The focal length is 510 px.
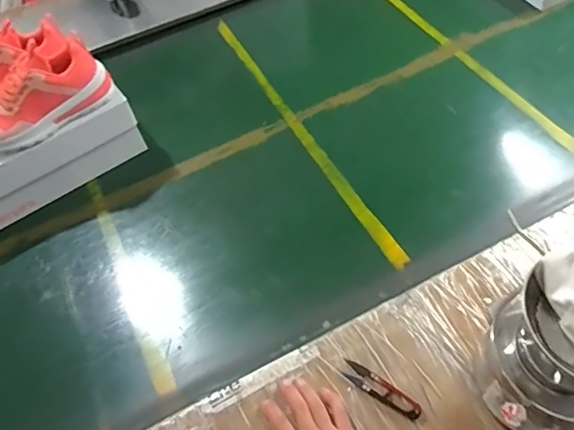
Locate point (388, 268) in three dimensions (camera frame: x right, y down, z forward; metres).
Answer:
(0.143, 0.075, 0.711)

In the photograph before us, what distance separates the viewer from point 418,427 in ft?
1.853

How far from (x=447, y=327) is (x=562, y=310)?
0.199 metres

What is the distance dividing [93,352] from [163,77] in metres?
0.614

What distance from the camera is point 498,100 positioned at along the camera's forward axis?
0.880 meters

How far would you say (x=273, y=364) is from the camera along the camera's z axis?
633 millimetres

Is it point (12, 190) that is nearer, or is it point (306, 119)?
point (12, 190)

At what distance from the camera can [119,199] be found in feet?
2.829

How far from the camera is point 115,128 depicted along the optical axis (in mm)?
845

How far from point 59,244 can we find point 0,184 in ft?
0.398

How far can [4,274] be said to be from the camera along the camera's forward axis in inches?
31.12

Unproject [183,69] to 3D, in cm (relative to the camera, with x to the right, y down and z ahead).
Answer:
(-21.9, -30.9, 109.8)

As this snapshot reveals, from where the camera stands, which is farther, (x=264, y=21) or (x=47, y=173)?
(x=264, y=21)

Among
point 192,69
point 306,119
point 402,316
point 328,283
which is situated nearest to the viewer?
point 402,316

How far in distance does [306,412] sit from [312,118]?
20.42 inches

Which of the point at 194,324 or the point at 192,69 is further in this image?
the point at 192,69

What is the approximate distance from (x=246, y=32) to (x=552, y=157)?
0.721 meters

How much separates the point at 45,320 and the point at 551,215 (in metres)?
0.732

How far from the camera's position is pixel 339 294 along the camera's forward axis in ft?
2.291

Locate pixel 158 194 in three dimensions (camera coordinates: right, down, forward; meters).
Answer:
(-0.208, -0.033, 0.847)

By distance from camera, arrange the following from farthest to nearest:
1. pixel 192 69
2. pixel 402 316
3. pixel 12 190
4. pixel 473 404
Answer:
pixel 192 69, pixel 12 190, pixel 402 316, pixel 473 404

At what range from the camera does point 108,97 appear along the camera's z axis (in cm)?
81.4

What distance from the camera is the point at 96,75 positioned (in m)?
0.798
